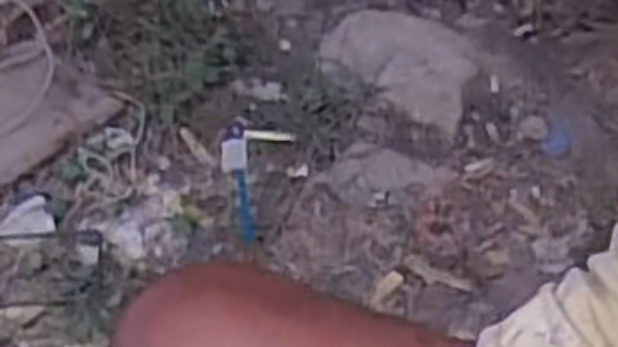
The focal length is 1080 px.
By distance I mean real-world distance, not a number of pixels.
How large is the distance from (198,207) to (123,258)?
0.331 feet

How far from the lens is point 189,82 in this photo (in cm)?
126.2

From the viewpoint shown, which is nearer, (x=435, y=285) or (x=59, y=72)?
(x=435, y=285)

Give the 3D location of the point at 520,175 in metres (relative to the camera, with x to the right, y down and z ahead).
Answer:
(0.237, 0.002, 1.208)

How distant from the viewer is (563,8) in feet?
4.757

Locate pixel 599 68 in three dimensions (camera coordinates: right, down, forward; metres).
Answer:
(0.359, -0.130, 1.332)

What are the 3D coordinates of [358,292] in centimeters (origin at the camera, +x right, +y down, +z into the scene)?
(5.0, 11.8, 108.1)

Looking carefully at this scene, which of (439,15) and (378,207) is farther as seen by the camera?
(439,15)

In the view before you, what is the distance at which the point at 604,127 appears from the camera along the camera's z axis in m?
1.264

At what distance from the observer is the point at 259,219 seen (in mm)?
1143

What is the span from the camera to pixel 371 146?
1.194 m

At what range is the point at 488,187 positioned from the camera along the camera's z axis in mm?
1194

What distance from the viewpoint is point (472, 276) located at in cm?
109.8

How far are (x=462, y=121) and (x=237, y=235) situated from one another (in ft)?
0.983

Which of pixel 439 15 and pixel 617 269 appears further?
pixel 439 15

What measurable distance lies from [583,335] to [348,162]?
2.793 feet

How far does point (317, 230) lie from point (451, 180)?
0.164m

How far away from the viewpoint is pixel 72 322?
3.452 feet

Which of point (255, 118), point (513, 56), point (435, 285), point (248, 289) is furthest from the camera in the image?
point (513, 56)

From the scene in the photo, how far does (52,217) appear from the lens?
113.9 centimetres

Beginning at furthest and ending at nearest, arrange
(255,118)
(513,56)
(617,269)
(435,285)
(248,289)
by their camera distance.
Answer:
(513,56) > (255,118) > (435,285) > (248,289) > (617,269)

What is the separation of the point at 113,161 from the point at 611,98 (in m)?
0.593

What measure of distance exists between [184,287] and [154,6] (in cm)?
90.0
